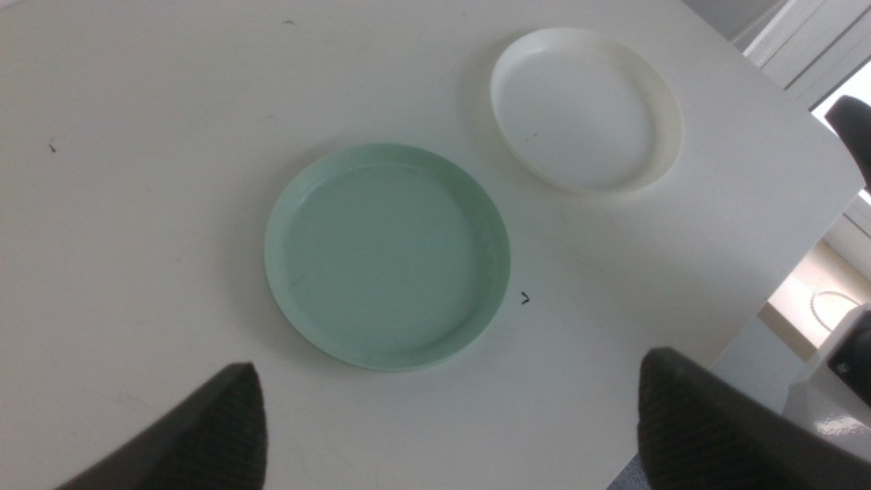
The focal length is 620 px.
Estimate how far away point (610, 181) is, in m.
0.575
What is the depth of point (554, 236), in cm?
53.6
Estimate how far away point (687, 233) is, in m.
0.563
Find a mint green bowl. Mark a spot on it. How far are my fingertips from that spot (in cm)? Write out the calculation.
Where the fingertips would meet: at (455, 405), depth ≈ 11.9 cm
Mint green bowl: at (388, 256), depth ≈ 49.3 cm
Forward = object depth - fingertip depth = 49.3 - 11.9 = 37.4 cm
Right of the fingertips ≈ -4.1 cm
Down from the fingertips ≈ -2.2 cm
Distance = √(forward² + right² + down²) = √(37.4² + (-4.1)² + (-2.2)²) = 37.7 cm
